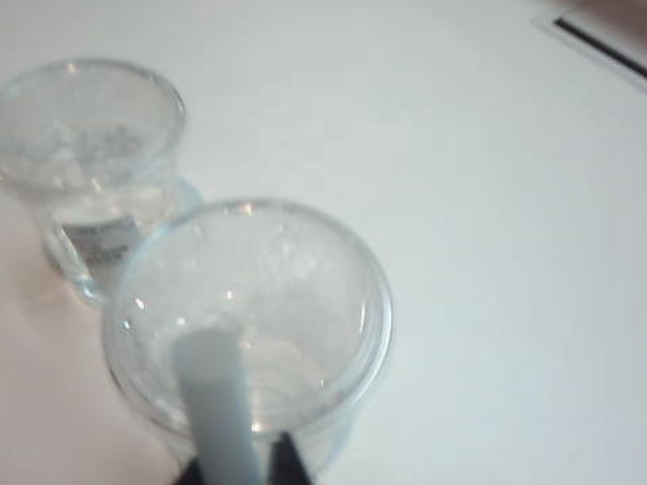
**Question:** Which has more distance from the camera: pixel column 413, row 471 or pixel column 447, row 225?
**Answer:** Pixel column 447, row 225

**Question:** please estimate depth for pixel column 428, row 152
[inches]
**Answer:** 18.3 inches

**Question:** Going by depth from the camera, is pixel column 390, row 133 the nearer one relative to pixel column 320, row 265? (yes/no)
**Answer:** No

